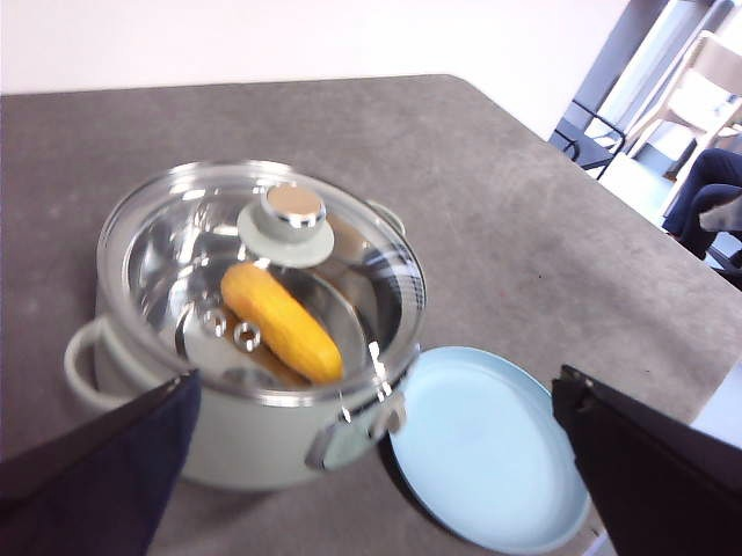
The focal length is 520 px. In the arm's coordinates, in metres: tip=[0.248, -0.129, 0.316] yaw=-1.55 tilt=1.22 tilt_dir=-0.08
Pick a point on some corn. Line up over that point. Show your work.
Corn: at (282, 322)
Where the gripper would land: below the picture
Error right in the picture ≈ -0.021 m
Error up in the picture ≈ 0.221 m
Picture right, in the arm's axes = (cos(yaw), sin(yaw)) = (cos(-1.55), sin(-1.55)) = (0.021, -1.000)
Picture up, in the arm's axes = (-sin(yaw), cos(yaw)) = (1.000, 0.021)
Move = error right · picture right + error up · picture up = -0.021 · (0.021, -1.000) + 0.221 · (1.000, 0.021) = (0.221, 0.026) m
Target = tip + move = (0.248, -0.129) + (0.221, 0.026) = (0.469, -0.103) m
Distance to move = √(0.221² + 0.026²) = 0.223 m
Lined up before the move (within 0.02 m)? 0.223 ≥ 0.02, so no
